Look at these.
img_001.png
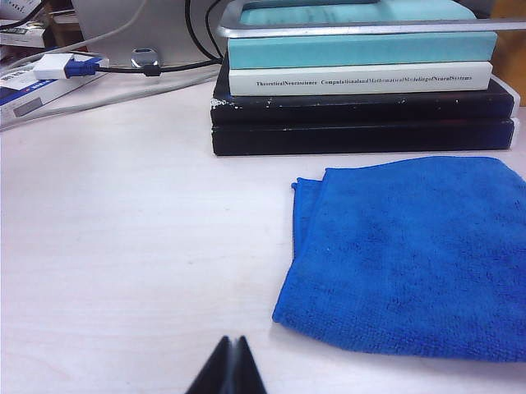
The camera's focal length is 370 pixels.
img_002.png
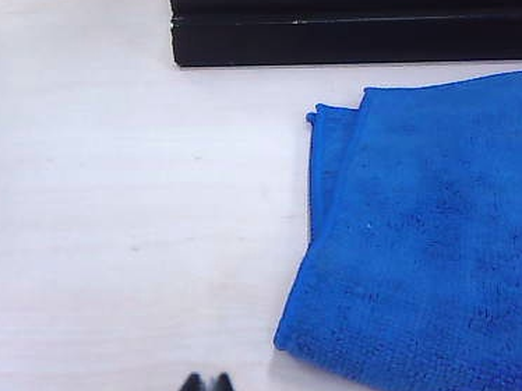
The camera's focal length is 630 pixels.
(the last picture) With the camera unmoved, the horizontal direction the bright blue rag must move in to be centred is left.
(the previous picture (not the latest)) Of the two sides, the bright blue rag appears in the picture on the right.
